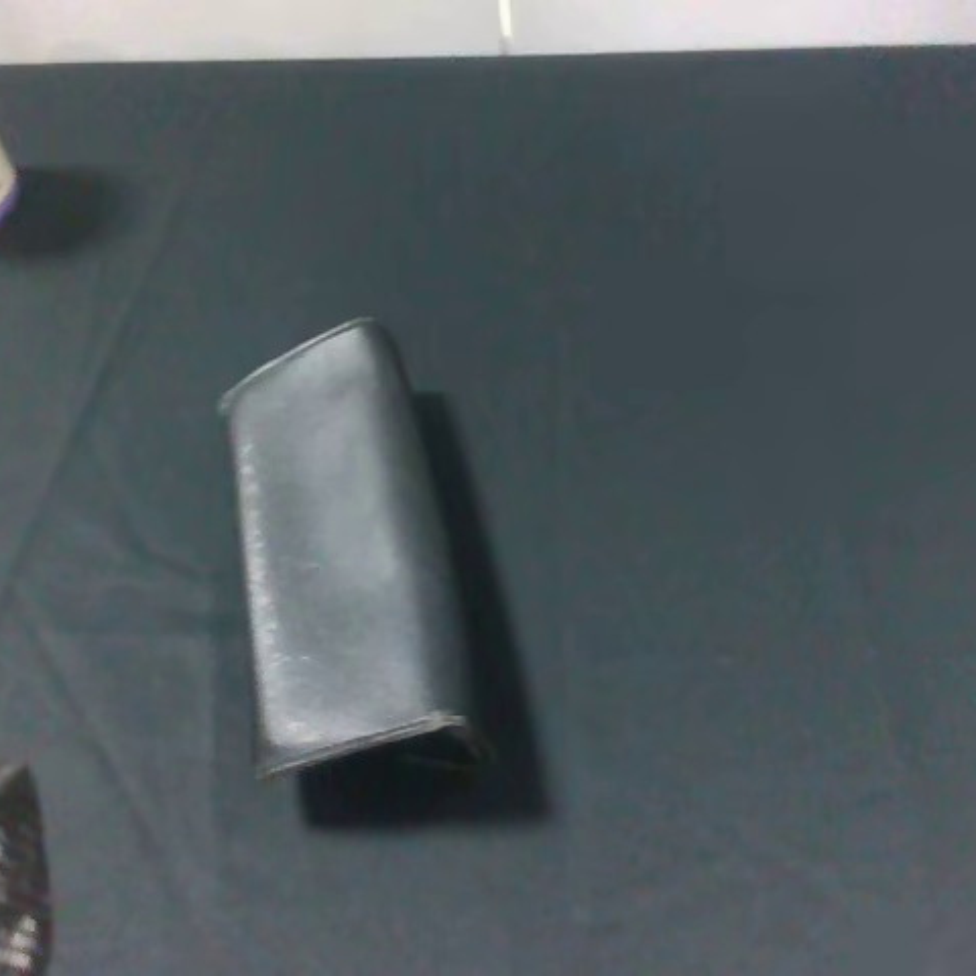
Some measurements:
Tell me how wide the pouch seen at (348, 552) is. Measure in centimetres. 7.0 cm
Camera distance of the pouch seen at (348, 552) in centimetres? 40.0 cm
